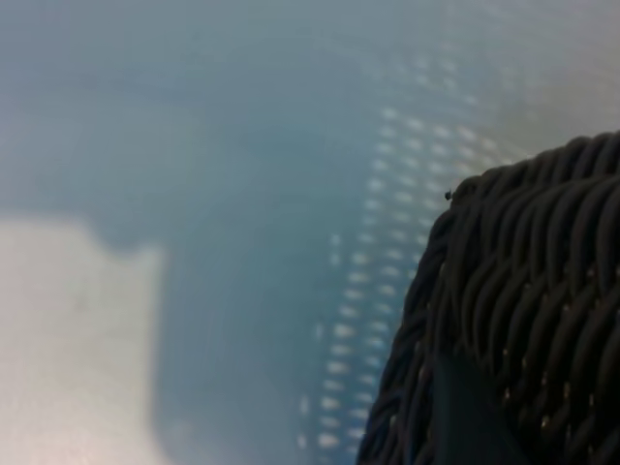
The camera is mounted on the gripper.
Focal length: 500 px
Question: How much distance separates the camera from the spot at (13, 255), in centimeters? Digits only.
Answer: 15.2

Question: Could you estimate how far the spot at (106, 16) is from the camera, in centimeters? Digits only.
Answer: 15.0

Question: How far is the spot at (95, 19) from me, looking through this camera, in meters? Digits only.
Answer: 0.149

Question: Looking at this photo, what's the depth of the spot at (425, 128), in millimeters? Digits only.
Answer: 193

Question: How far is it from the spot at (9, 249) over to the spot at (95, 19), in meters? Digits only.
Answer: 0.073

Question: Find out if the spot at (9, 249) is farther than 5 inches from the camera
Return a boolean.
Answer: True

